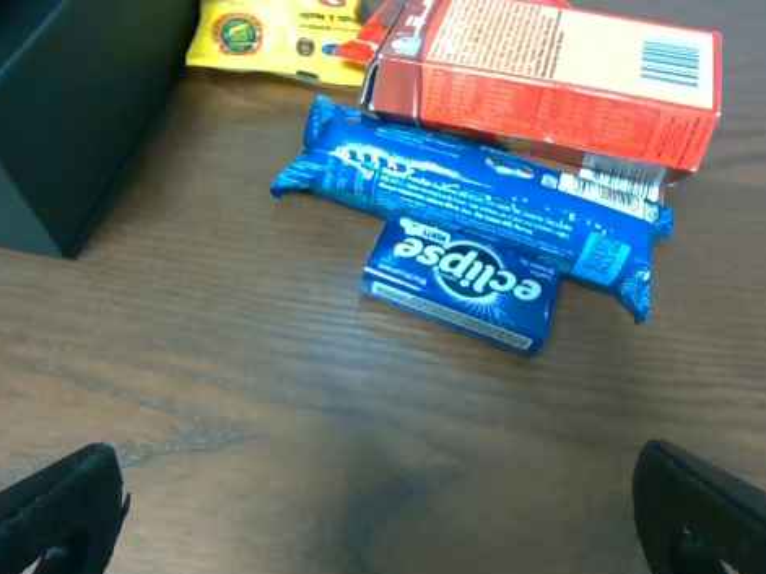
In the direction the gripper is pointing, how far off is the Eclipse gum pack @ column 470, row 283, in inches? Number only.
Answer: 4.8
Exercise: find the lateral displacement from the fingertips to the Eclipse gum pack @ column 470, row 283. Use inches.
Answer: 1.6 to the right
